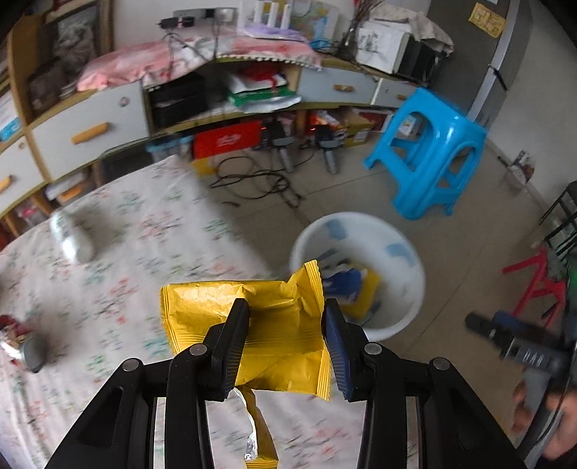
how far behind the white trash bin at (401, 293), depth-wise, is the spot at (330, 51)?
(A) 22.5 inches
(B) 32.8 inches
(C) 15.4 inches
-> (A)
Measure how much further back the blue plastic stool at (427, 152) is relative to the floral tablecloth at (142, 225).
(A) 17.9 inches
(B) 8.4 inches
-> (A)
Estimate the camera's range to the crumpled yellow snack wrapper at (214, 305).
(A) 2.0 inches
(B) 3.1 inches
(C) 4.7 inches
(D) 7.1 inches
-> (C)
In three-dimensional space, how far apart are the floral tablecloth at (142, 225) and the white trash bin at (401, 293)?
(A) 31.6 inches
(B) 45.6 inches
(C) 15.1 inches
(D) 21.8 inches
-> (C)
Would the spot at (403, 129) be farther from the viewpoint than the spot at (113, 231)?
(A) Yes
(B) No
-> (A)
whether the spot at (473, 189) is farther from the viewer than the spot at (262, 335)
(A) Yes
(B) No
-> (A)
Tell me how far into the scene the spot at (172, 129) sits, measured from the camera.
(A) 24.0 inches
(B) 15.5 inches
-> (A)
